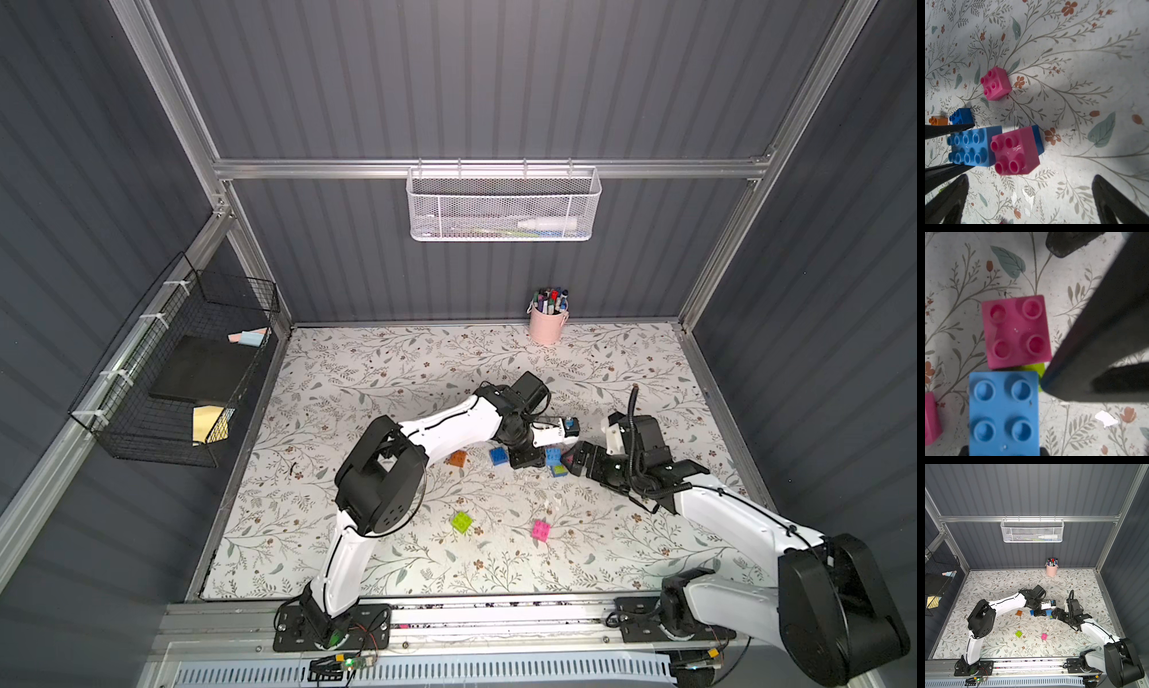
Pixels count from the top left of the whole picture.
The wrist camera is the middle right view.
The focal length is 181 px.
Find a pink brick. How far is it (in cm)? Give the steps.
Pixel: (1016, 332)
Edge pixels: (1012, 298), (1020, 365)
Span in pixels = √((1020 − 1012)² + (365 − 298)²) = 67 px
True span ≈ 3.1 cm
Depth = focal length × true span / span in pixels = 181 × 3.1 / 67 = 8.4 cm
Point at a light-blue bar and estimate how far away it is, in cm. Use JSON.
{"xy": [1003, 430], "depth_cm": 8.1}
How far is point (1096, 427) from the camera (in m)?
0.145
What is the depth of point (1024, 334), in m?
0.087
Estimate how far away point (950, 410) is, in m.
0.141
